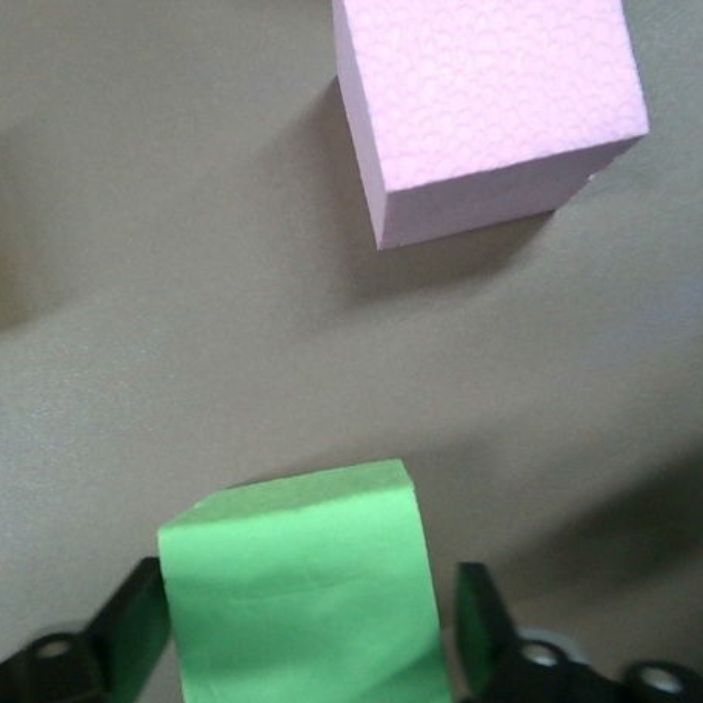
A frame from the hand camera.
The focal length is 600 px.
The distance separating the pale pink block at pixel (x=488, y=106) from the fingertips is 132 mm.
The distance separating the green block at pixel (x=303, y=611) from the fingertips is 33 mm.
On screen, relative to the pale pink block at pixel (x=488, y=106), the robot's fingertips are lower.
